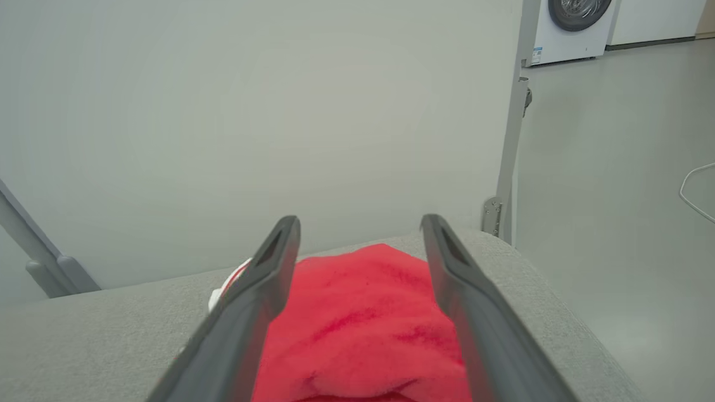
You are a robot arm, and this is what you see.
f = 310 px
Which lies at a shorter distance from the camera: pixel [456, 219] or pixel [153, 128]? Tell me briefly.
In the comparison between pixel [456, 219] and pixel [153, 128], the closer to the camera is pixel [153, 128].

Range to pixel [236, 2]? Tell me briefly.
The distance between the lens and pixel [236, 2] is 41.0 cm.

Work out how much farther pixel [289, 187] lies from the camera than pixel [278, 257] does. Tell me briefly.
Pixel [289, 187] is more remote from the camera than pixel [278, 257] by 48.8 cm.

What's the length of the vector from pixel [236, 2] to pixel [278, 257]? Tell me briefly.
The actual distance between pixel [236, 2] and pixel [278, 257] is close to 45.1 cm.

Camera distance of pixel [156, 63]? Tell me briefly.
Pixel [156, 63] sits 44.3 cm from the camera.

Estimate depth: pixel [138, 31]. Tell me briefly.
Pixel [138, 31] lies at roughly 41.8 cm from the camera.

How much is the distance from pixel [153, 128] to pixel [156, 63]? Tell me briefly.
As the crow flies, pixel [153, 128] to pixel [156, 63] is 10.6 cm.

